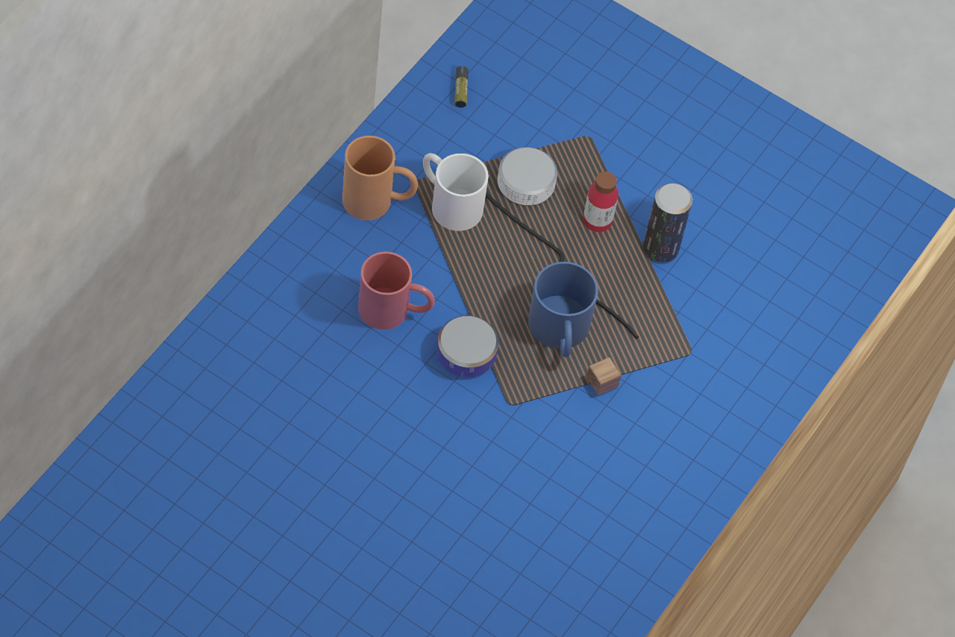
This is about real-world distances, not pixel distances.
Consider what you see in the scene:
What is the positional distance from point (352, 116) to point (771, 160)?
3.215 feet

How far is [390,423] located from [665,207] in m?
0.489

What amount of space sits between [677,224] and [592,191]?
0.136 meters

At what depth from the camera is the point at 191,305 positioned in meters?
4.363

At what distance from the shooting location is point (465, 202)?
3.659 meters

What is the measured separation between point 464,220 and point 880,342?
82.0cm

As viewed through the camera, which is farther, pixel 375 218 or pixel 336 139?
pixel 336 139

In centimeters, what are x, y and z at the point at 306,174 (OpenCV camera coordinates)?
(-29.9, -25.2, 450.4)

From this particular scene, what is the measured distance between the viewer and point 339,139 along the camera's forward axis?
4553mm

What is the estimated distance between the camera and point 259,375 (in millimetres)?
3569

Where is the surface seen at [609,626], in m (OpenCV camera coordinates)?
(0.174, 0.407, 3.413)

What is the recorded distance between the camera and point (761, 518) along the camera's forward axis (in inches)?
117.46

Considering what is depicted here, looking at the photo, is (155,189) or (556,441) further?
(155,189)

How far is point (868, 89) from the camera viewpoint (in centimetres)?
492.4

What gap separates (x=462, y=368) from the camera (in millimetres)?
3568

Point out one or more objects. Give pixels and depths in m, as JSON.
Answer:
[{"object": "block", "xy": [603, 376], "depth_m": 3.573}]

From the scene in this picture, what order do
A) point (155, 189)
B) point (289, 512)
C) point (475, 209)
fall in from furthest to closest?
1. point (155, 189)
2. point (475, 209)
3. point (289, 512)

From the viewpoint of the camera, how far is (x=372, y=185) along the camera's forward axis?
3645mm
